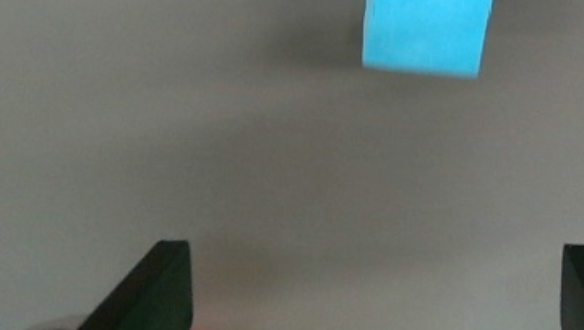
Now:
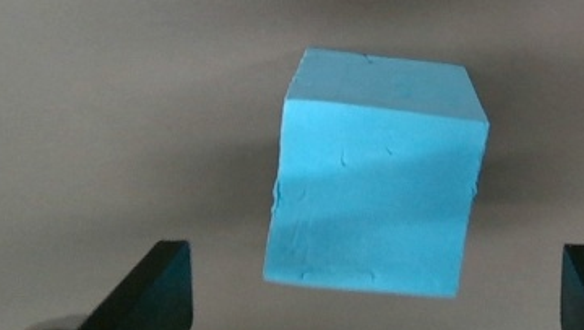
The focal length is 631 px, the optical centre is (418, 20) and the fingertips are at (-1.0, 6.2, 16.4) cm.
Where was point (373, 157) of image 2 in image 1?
out of view
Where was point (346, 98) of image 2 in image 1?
out of view
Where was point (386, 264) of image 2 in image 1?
[436, 54]
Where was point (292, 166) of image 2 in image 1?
out of view
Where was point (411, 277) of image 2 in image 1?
[450, 62]
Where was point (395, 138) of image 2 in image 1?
out of view
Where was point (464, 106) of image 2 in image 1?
out of view
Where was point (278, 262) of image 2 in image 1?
[371, 51]
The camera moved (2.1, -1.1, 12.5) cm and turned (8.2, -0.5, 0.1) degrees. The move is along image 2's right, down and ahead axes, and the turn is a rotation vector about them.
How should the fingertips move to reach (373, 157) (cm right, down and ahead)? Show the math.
Match in image 1: out of view, so can't triangulate
Depth by eye ≈ 18.5 cm
Right of the camera = (x - centre x) · depth / focal length = (373 - 418) · 18.5 / 631 = -1.3 cm
Down from the camera = (y - centre y) · depth / focal length = (157 - 20) · 18.5 / 631 = 4.0 cm
Offset = (right, down, depth) - fingertips = (-1.3, 4.0, 18.5) - (-1.0, 6.2, 16.4) = (-0.3, -2.2, 2.1) cm
Would closing now pinch that exact spot? no
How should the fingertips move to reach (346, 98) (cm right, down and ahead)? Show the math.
Match in image 1: out of view, so can't triangulate
Depth by eye ≈ 18.6 cm
Right of the camera = (x - centre x) · depth / focal length = (346 - 418) · 18.6 / 631 = -2.1 cm
Down from the camera = (y - centre y) · depth / focal length = (98 - 20) · 18.6 / 631 = 2.3 cm
Offset = (right, down, depth) - fingertips = (-2.1, 2.3, 18.6) - (-1.0, 6.2, 16.4) = (-1.1, -3.9, 2.2) cm
Would closing now pinch that exact spot? no
